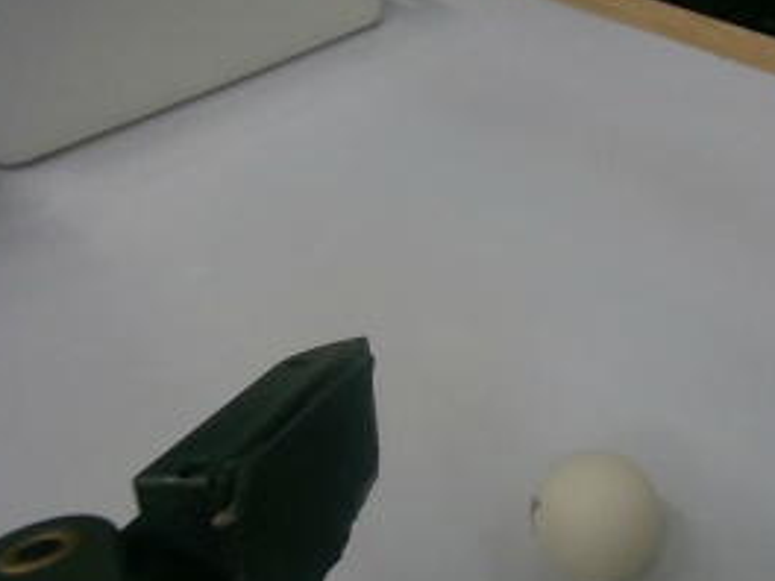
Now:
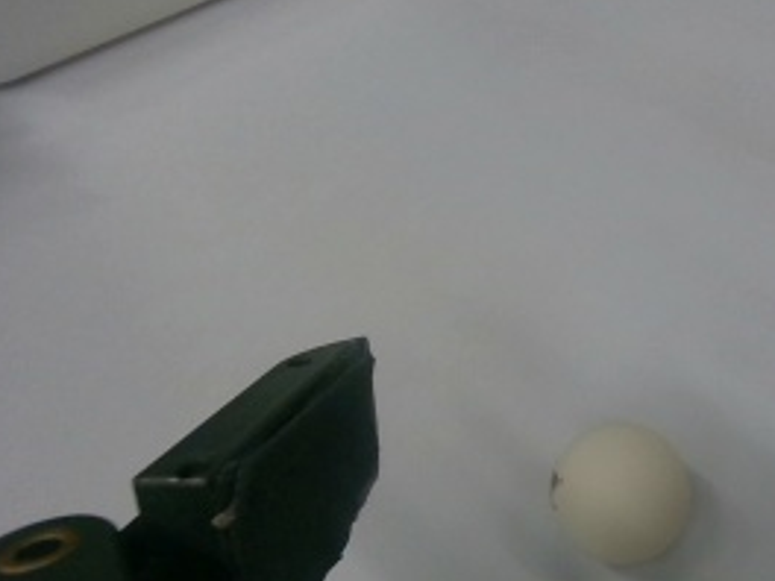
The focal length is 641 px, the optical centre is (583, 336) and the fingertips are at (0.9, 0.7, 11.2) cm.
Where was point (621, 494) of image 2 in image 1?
[598, 515]
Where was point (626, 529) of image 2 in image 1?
[603, 548]
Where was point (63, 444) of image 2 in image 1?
[61, 471]
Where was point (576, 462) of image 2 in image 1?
[556, 485]
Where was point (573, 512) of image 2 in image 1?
[552, 533]
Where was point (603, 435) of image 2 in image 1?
[581, 460]
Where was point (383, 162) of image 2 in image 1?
[373, 225]
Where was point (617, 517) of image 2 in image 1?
[595, 537]
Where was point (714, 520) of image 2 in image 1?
[689, 544]
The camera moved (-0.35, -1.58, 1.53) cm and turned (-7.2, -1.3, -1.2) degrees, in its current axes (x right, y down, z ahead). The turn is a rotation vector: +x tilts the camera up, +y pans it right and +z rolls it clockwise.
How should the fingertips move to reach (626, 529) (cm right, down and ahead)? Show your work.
In image 1: (603, 548)
Lens distortion: small
Without the rotation = (603, 548) rotated by (7.2, 1.3, 1.2) degrees = (613, 462)
Shift in y = 462 − 529 = -67 px
Pixels from centre = 462 − 336 = 126 px
Depth = (focal length × move down − pixels from centre × move ahead) / shift = (641 × (-1.58) − 126 × 1.53) / (-67) = (-1012.78 − 192.78) / (-67) = -1205.56 / (-67) = 18.0 cm
Right of the camera = (x − centre x) × depth / focal length = (626 − 583) × 18.0 / 641 = 1.2 cm
Down from the camera = (y − centre y) × depth / focal length = (529 − 336) × 18.0 / 641 = 5.4 cm
Offset = (right, down, depth) − fingertips = (1.2, 5.4, 18.0) − (0.9, 0.7, 11.2) = (0.3, 4.7, 6.8) cm
Between the fingers? no
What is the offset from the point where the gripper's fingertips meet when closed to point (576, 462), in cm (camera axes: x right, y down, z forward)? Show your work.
In image 1: (556, 485)
Lens distortion: small
Without the rotation = (556, 485) rotated by (7.2, 1.3, 1.2) degrees = (569, 402)
Shift in y = 402 − 462 = -60 px
Pixels from centre = 402 − 336 = 66 px
Depth = (focal length × move down − pixels from centre × move ahead) / shift = (641 × (-1.58) − 66 × 1.53) / (-60) = (-1012.78 − 100.98) / (-60) = -1113.76 / (-60) = 18.6 cm
Right of the camera = (x − centre x) × depth / focal length = (576 − 583) × 18.6 / 641 = -0.2 cm
Down from the camera = (y − centre y) × depth / focal length = (462 − 336) × 18.6 / 641 = 3.7 cm
Offset = (right, down, depth) − fingertips = (-0.2, 3.7, 18.6) − (0.9, 0.7, 11.2) = (-1.1, 3.0, 7.4) cm
Between the fingers? no
